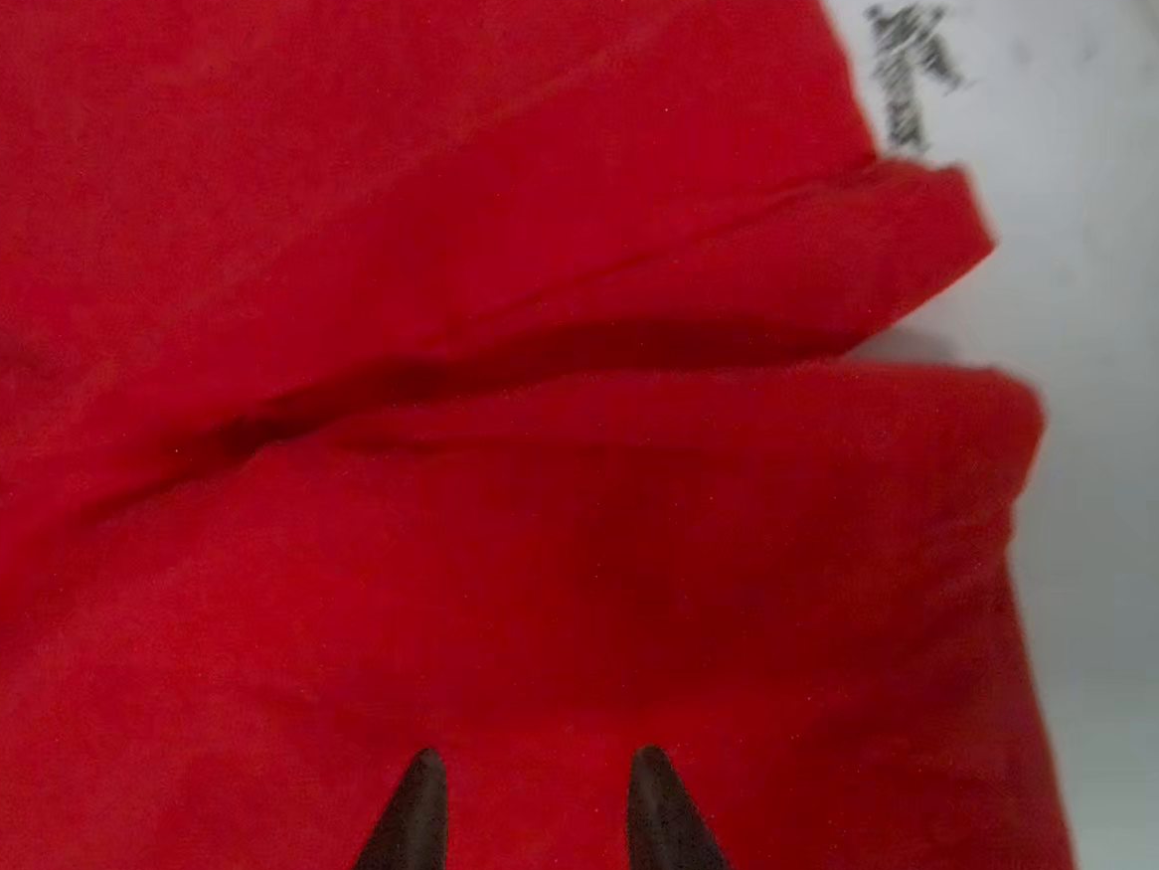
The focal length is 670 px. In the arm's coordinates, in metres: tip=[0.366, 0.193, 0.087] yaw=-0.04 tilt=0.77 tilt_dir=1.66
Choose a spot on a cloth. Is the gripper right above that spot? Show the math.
Cloth: at (234, 350)
Going straight down, the gripper lands at: (562, 715)
Error right in the picture ≈ -0.079 m
Error up in the picture ≈ 0.079 m
Picture right, in the arm's axes = (cos(yaw), sin(yaw)) = (cos(-0.04), sin(-0.04)) = (0.999, -0.040)
Picture up, in the arm's axes = (-sin(yaw), cos(yaw)) = (0.040, 0.999)
Move = error right × picture right + error up × picture up = -0.079 × (0.999, -0.040) + 0.079 × (0.040, 0.999) = (-0.076, 0.082) m
New position = tip + move = (0.366, 0.193) + (-0.076, 0.082) = (0.290, 0.275) m
Length of the move = √((-0.076)² + 0.082²) = 0.112 m
Lined up (within 0.02 m)? 0.112 ≥ 0.02, so no
